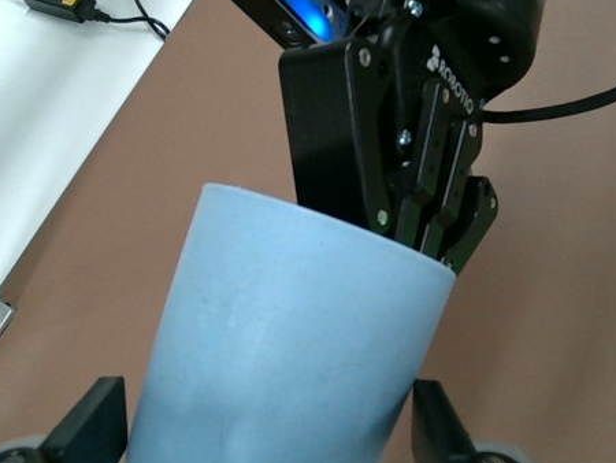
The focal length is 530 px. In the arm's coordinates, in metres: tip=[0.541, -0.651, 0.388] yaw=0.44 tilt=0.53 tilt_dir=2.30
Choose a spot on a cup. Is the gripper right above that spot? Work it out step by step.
Cup: at (268, 360)
Where the gripper would land: (266, 414)
Error right in the picture ≈ 0.011 m
Error up in the picture ≈ 0.009 m
Picture right, in the arm's axes = (cos(yaw), sin(yaw)) = (cos(0.44), sin(0.44)) = (0.905, 0.426)
Picture up, in the arm's axes = (-sin(yaw), cos(yaw)) = (-0.426, 0.905)
Move = error right * picture right + error up * picture up = 0.011 * (0.905, 0.426) + 0.009 * (-0.426, 0.905) = (0.006, 0.013) m
Goal = tip + move = (0.541, -0.651) + (0.006, 0.013) = (0.547, -0.638) m
Length of the move = sqrt(0.006^2 + 0.013^2) = 0.014 m
Lined up (within 0.02 m)? 0.014 < 0.02, so yes
